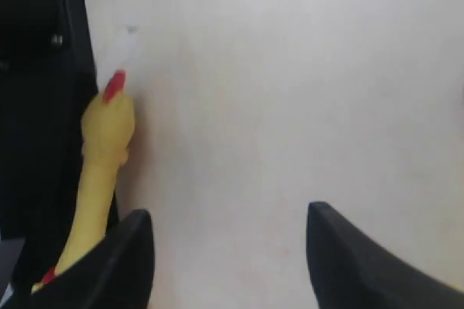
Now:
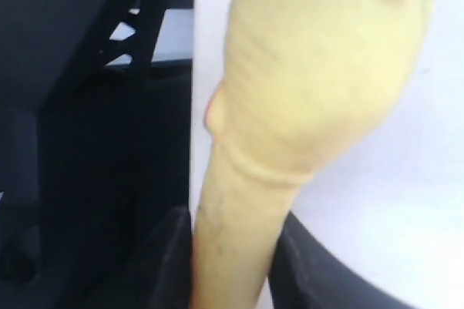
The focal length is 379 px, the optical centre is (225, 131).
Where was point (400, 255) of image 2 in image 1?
[230, 210]
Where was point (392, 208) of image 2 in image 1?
[220, 183]
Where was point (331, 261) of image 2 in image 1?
on the gripper
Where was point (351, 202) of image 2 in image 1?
[200, 186]
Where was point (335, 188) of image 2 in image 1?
[191, 180]
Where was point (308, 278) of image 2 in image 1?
on the gripper
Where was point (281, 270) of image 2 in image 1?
on the gripper
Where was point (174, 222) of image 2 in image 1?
on the gripper
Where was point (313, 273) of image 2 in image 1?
on the gripper
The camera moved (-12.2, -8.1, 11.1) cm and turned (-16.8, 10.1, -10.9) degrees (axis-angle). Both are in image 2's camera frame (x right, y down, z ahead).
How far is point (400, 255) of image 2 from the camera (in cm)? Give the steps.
Match in image 1: (230, 210)
Lens distortion: small
Corrected for the turn = (230, 210) rotated by (16.8, -10.1, 10.9) degrees = (159, 91)
Disparity in x = 159 - 400 = -241 px
Pixels from centre = 159 - 225 = -66 px
Depth = (focal length · move right - pixels from centre · move ahead) / disparity = (379 · (-12.2) - (-66) · 11.1) / (-241) = (-4623.8 - (-732.6)) / (-241) = -3891.2 / (-241) = 16.1 cm
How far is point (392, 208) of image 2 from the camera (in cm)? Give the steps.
Match in image 1: (220, 183)
Lens distortion: small
Corrected for the turn = (220, 183) rotated by (16.8, -10.1, 10.9) degrees = (153, 63)
Disparity in x = 153 - 392 = -239 px
Pixels from centre = 153 - 225 = -72 px
Depth = (focal length · move right - pixels from centre · move ahead) / disparity = (379 · (-12.2) - (-72) · 11.1) / (-239) = (-4623.8 - (-799.2)) / (-239) = -3824.6 / (-239) = 16.0 cm
